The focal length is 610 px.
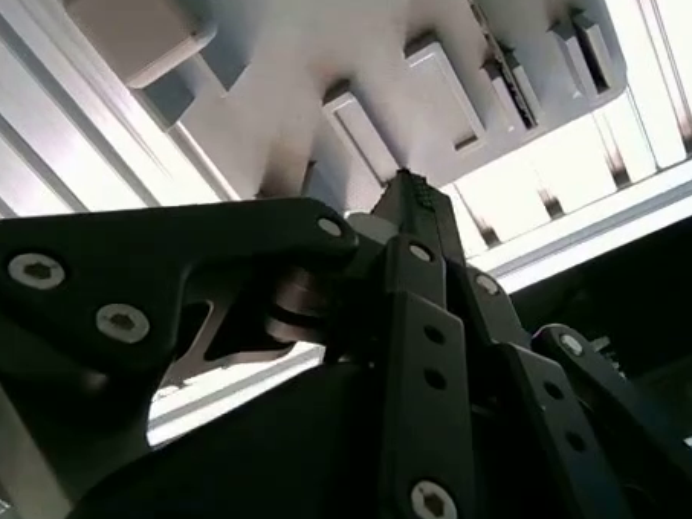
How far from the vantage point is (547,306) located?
53.05 inches

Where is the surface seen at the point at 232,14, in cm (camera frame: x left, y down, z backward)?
(5.3, -11.6, -28.5)

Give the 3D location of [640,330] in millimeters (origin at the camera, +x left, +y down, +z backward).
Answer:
(-547, 132, -1097)

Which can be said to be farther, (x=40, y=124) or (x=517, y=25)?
(x=40, y=124)

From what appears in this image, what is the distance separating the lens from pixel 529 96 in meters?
0.273

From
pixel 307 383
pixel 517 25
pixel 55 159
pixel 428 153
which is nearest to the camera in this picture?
pixel 307 383

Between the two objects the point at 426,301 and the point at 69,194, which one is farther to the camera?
the point at 69,194

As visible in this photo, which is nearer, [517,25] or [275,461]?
[275,461]

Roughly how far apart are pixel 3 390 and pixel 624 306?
4.089 feet

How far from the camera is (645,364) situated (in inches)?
40.68

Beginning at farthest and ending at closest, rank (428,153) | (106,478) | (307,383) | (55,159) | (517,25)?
(55,159)
(428,153)
(517,25)
(307,383)
(106,478)

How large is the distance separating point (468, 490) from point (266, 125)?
0.269 meters

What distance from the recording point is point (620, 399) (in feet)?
0.355

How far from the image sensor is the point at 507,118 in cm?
30.3

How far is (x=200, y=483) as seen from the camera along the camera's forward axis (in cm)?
6.5

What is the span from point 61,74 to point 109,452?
0.959ft

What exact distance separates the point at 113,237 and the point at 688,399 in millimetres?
1170

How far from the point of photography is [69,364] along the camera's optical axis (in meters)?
0.074

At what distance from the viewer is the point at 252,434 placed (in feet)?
0.240

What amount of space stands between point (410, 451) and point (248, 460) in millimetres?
19

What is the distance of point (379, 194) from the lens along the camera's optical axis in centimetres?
33.3

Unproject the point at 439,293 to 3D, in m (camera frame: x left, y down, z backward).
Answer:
(-0.018, 0.007, -0.115)

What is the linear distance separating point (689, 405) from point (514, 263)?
89.0cm
